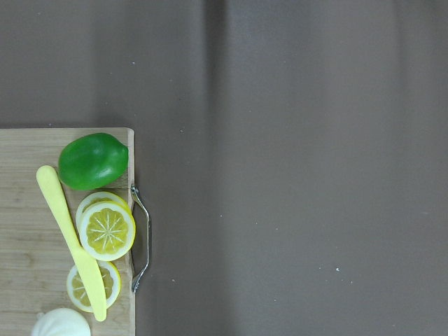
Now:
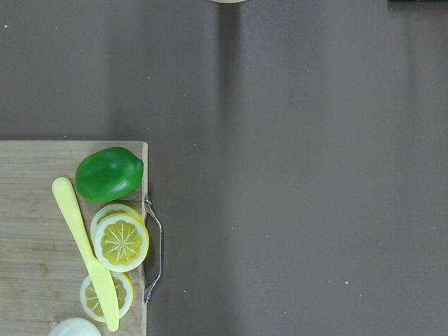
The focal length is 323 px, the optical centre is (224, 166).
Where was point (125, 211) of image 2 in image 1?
[111, 199]
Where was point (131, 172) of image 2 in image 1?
[115, 158]
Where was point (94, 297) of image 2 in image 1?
[81, 286]
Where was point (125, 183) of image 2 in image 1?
[109, 169]
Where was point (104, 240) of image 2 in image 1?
[90, 228]
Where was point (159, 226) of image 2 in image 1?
[147, 214]
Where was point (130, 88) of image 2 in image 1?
[115, 74]
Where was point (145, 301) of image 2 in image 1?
[133, 290]
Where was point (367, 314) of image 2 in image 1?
[359, 301]
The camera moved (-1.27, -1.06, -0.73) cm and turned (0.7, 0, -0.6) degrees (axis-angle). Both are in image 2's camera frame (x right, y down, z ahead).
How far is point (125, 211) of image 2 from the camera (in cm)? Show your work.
In image 1: (111, 199)
Lens distortion: small
With the camera's turn undone = (111, 199) rotated by (-0.7, 0, 0.6) degrees = (110, 202)
Shift in x = 110 - 125 = -15 px
Pixels from centre = 110 - 224 = -114 px
Depth = (focal length * move right - pixels from centre * move ahead) / shift = (323 * (-1.27) - (-114) * (-0.73)) / (-15) = (-410.21 - 83.22) / (-15) = -493.43 / (-15) = 32.9 cm
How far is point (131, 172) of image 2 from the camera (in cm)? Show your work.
In image 1: (115, 158)
Lens distortion: small
With the camera's turn undone = (115, 158) rotated by (-0.7, 0, 0.6) degrees = (115, 161)
Shift in x = 115 - 131 = -16 px
Pixels from centre = 115 - 224 = -109 px
Depth = (focal length * move right - pixels from centre * move ahead) / shift = (323 * (-1.27) - (-109) * (-0.73)) / (-16) = (-410.21 - 79.57) / (-16) = -489.78 / (-16) = 30.6 cm
